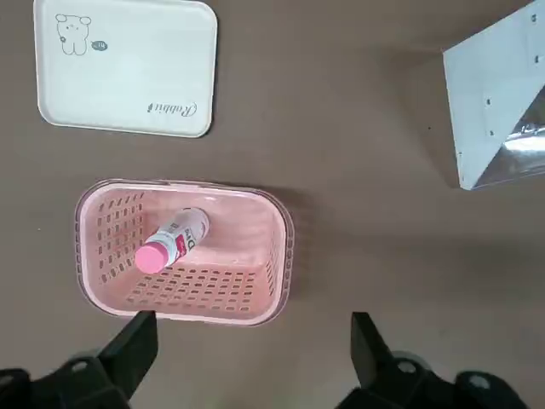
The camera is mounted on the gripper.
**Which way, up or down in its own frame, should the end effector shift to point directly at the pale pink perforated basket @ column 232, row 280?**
down

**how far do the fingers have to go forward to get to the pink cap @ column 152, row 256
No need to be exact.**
10in

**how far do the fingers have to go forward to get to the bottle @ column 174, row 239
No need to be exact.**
12in

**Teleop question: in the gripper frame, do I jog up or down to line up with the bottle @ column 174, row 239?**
down

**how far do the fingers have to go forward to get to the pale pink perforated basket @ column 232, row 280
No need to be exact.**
16in

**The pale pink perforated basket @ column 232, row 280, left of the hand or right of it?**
left

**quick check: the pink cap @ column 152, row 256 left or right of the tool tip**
left

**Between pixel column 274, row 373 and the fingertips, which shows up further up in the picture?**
the fingertips

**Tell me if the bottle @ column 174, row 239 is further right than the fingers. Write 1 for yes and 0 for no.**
0

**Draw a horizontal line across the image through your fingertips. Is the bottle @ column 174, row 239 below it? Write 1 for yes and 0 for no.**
0

